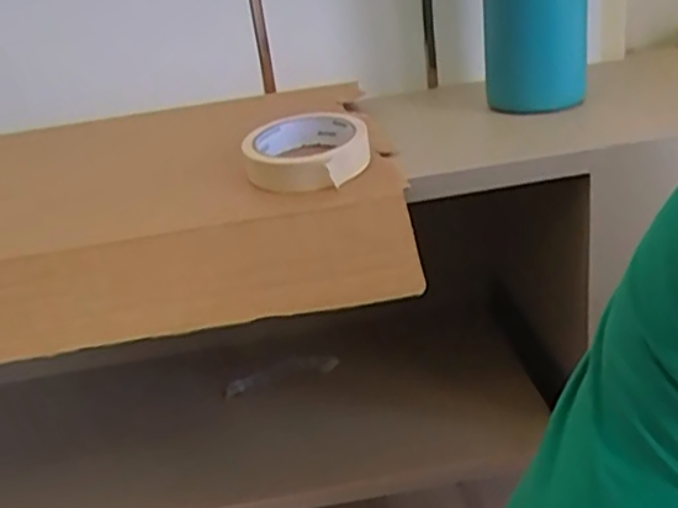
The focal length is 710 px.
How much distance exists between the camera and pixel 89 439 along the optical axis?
0.745 meters

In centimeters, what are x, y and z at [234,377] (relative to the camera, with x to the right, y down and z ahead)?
(-11.9, 14.1, 81.0)

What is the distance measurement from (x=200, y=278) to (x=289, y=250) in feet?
0.203

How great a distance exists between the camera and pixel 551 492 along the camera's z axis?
0.930ft

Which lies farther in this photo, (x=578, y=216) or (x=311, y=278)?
(x=578, y=216)

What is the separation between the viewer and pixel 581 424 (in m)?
0.283

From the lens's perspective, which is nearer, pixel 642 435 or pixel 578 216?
pixel 642 435

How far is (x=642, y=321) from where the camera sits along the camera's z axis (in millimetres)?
257

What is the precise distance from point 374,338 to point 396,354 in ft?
0.111

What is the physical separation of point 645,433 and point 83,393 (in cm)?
60.6

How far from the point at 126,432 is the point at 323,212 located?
1.298 feet

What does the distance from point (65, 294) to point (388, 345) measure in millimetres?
450

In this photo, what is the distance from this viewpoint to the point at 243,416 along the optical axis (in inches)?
30.44

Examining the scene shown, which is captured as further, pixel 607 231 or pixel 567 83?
pixel 567 83

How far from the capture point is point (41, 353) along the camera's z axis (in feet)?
1.487

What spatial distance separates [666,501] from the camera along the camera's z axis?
0.806 feet

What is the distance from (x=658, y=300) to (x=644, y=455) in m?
0.056

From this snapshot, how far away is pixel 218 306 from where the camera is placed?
461mm

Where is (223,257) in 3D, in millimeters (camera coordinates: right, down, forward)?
(-77, 2, 476)

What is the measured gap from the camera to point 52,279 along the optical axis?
18.80 inches

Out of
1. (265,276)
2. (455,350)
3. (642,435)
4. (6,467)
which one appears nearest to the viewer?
(642,435)

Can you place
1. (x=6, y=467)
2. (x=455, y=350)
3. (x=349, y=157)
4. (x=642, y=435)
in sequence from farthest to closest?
(x=455, y=350)
(x=6, y=467)
(x=349, y=157)
(x=642, y=435)

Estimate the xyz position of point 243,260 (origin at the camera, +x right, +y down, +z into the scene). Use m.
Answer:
(-0.064, 0.005, 0.476)
